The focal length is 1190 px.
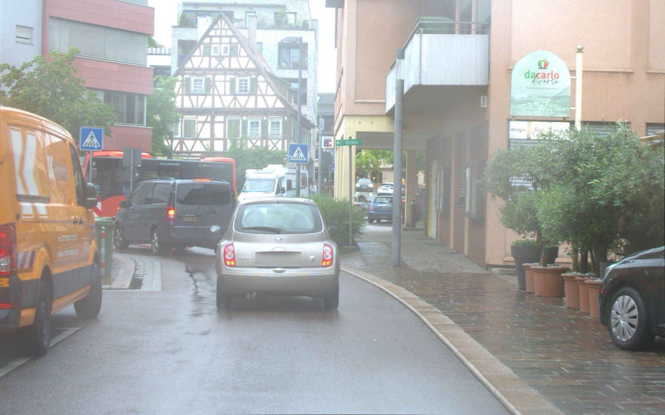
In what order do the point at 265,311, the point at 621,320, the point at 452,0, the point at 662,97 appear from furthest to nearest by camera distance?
the point at 452,0, the point at 662,97, the point at 265,311, the point at 621,320

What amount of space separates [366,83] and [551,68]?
42.9 ft

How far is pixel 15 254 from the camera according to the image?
388 inches

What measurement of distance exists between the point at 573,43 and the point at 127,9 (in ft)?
122

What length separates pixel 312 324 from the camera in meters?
15.0

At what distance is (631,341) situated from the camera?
446 inches

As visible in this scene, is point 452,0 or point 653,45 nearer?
point 653,45

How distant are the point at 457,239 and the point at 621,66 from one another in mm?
8348

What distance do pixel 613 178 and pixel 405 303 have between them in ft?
15.7

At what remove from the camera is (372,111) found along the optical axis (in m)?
32.7

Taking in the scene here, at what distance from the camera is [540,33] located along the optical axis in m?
23.5

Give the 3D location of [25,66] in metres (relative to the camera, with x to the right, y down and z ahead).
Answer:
(-13.41, -5.99, 52.18)

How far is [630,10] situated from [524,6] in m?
2.10

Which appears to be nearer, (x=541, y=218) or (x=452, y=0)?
(x=541, y=218)

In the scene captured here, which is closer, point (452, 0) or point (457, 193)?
point (457, 193)

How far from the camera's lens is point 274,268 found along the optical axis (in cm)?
1517

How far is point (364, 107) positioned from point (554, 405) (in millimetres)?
24736

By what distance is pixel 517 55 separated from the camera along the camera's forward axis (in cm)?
2344

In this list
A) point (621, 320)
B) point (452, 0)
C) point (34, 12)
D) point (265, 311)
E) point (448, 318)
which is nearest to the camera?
point (621, 320)

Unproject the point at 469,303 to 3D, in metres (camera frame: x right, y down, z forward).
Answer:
(1.94, 1.39, 16.54)

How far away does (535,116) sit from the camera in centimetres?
2001

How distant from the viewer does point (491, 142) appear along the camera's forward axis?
980 inches

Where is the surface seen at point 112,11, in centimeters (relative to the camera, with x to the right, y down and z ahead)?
(-1030, -902, 5623)
